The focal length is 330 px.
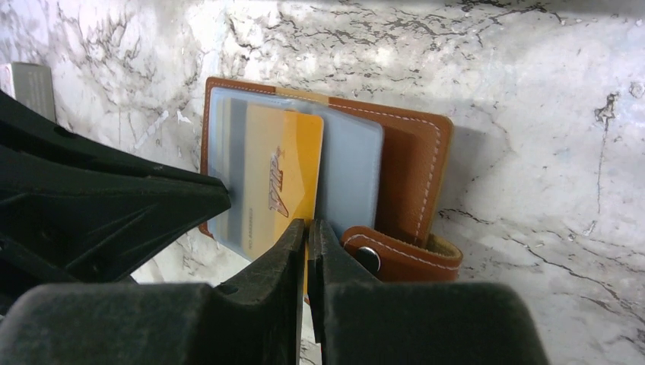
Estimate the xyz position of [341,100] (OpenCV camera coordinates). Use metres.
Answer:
(0.007, -0.036, 0.141)

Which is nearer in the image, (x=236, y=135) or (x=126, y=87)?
(x=236, y=135)

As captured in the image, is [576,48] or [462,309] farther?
[576,48]

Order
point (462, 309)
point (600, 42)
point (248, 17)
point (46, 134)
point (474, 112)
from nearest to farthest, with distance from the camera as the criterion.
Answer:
point (462, 309) < point (600, 42) < point (474, 112) < point (46, 134) < point (248, 17)

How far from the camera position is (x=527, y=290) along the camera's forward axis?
0.390 ft

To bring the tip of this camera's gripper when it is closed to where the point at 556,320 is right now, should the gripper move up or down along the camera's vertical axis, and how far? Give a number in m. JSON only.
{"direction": "down", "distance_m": 0.030}

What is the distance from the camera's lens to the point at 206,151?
0.205 m

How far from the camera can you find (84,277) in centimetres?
15.6

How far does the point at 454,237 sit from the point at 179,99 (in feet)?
0.656

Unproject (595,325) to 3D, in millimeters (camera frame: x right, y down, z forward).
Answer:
(90, 47, 109)

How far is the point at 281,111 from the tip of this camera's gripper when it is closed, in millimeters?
54

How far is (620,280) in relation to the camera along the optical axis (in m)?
0.103

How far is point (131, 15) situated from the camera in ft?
0.835

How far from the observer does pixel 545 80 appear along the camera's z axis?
108 millimetres

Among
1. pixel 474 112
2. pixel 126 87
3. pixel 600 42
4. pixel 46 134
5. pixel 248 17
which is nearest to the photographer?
pixel 600 42

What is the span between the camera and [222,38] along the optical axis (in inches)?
7.72

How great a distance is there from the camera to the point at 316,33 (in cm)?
15.7

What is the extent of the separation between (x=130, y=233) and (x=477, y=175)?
0.164 meters

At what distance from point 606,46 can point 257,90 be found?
5.59 inches

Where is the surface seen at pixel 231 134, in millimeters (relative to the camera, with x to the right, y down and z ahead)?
(-51, -27, 181)

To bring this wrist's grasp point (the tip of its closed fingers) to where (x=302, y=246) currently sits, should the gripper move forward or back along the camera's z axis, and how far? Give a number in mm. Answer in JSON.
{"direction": "back", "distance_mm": 24}

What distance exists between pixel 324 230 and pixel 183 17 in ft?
0.596

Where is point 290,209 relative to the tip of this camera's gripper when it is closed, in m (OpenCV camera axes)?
(-0.010, -0.007, 0.008)

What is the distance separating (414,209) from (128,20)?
27.0cm

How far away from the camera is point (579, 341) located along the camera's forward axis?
11.2 cm

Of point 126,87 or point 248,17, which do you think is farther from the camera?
point 126,87
